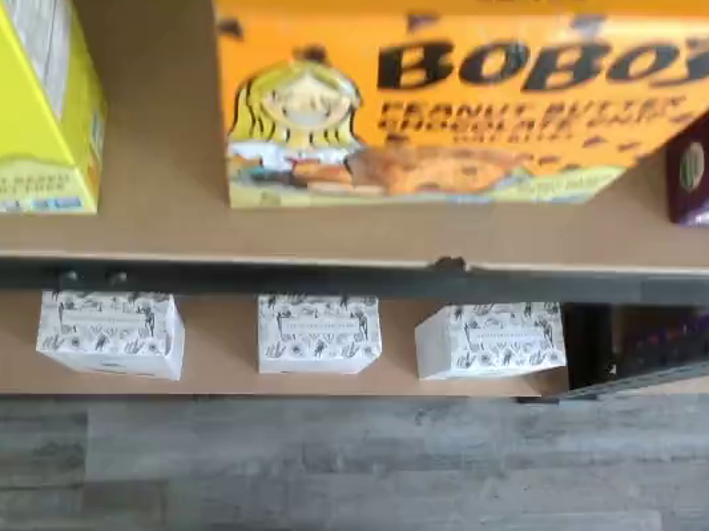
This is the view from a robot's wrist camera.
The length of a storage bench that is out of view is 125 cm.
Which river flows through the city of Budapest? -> The Danube
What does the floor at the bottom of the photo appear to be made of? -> The floor appears to be made of wood or wood-look planks.
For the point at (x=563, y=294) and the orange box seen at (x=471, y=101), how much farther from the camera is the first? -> That's about 14.9 cm.
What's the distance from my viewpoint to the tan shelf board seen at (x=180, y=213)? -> The camera is 33.4 cm from the tan shelf board seen at (x=180, y=213).
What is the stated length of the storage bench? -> 125 cm
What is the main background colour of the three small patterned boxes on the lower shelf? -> The three small patterned boxes are mainly white.
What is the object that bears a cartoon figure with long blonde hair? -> It is a box of packaged food bearing the name Bobo's.
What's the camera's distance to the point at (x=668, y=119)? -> It's 26.5 cm away.
